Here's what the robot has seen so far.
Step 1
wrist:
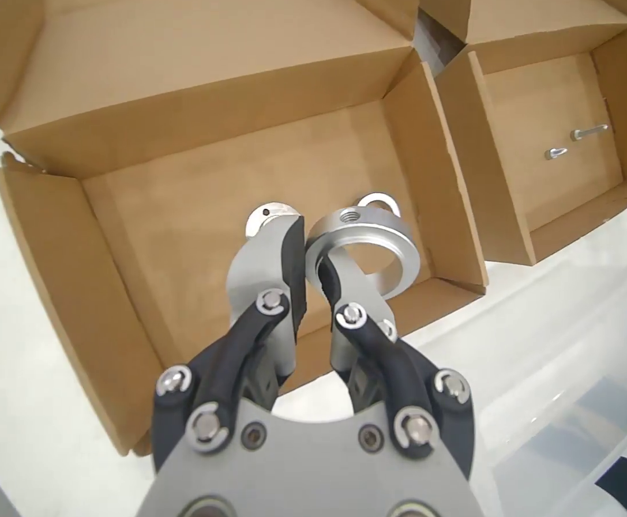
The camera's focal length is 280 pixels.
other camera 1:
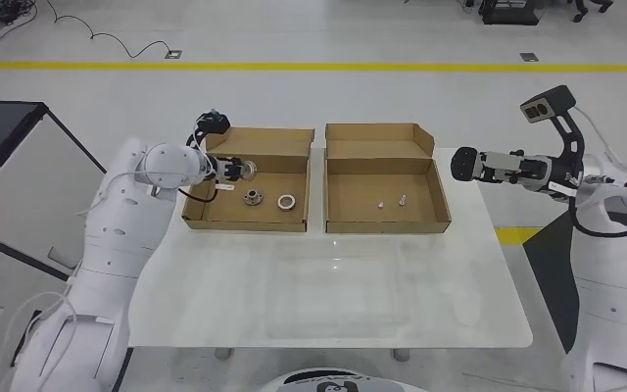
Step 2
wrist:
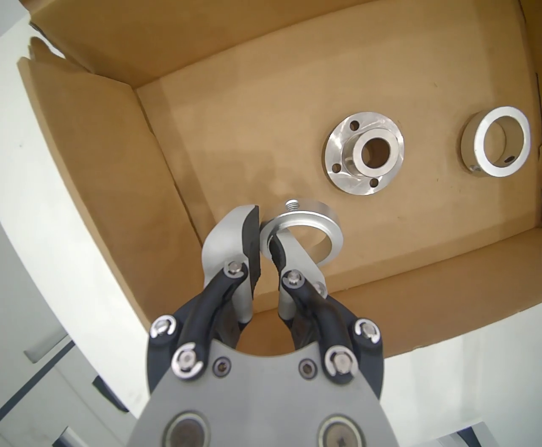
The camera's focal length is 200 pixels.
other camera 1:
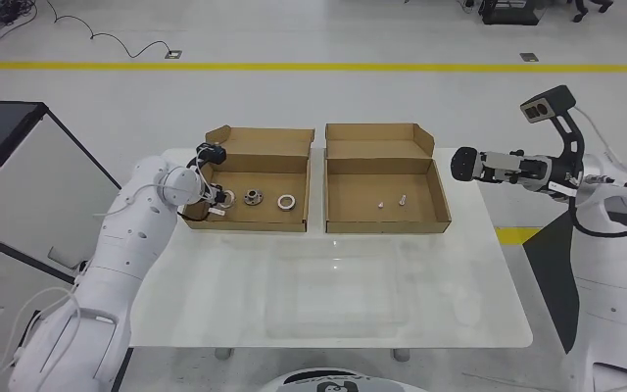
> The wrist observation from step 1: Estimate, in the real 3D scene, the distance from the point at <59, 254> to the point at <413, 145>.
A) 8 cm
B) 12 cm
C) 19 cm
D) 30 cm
D
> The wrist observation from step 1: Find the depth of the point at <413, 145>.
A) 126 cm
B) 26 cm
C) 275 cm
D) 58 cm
B
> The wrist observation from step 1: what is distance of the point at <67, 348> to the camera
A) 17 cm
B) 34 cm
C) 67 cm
A
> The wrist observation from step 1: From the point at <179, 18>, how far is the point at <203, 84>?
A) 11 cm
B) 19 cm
A
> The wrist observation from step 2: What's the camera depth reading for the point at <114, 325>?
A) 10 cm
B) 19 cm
B
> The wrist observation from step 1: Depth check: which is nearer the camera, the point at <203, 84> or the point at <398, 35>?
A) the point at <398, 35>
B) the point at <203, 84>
B
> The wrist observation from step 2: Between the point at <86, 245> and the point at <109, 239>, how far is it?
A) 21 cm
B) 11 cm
B
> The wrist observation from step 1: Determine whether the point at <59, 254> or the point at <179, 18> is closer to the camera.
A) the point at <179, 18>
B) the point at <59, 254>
B
